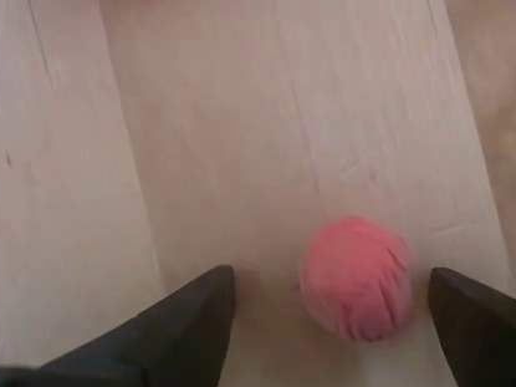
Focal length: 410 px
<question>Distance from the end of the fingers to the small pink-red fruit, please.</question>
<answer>1.3cm.</answer>
